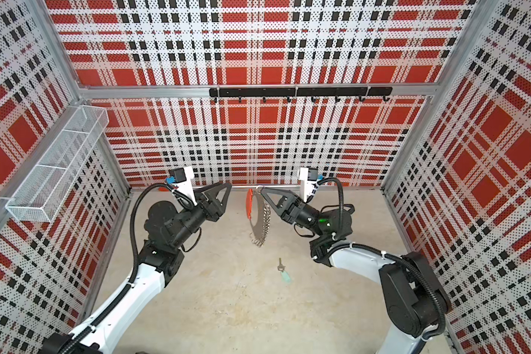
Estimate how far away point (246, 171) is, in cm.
125.2
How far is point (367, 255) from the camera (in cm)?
58.8
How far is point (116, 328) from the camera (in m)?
0.455
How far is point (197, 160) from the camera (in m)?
1.196
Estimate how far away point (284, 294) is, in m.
0.928
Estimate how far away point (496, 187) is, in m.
0.729
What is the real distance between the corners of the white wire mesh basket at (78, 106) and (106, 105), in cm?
8.0
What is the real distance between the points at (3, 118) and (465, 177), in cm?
126.7
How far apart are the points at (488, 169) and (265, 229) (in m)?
0.636
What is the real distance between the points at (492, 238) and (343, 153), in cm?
59.1
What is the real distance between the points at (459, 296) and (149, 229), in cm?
94.5
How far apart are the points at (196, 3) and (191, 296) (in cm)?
86.8
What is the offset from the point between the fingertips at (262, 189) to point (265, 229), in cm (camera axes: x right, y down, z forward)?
0.9, 10.2, 1.9
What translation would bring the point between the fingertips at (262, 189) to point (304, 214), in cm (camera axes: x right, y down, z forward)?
10.5, 6.4, -0.8
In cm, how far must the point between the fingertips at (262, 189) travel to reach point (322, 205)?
15.8
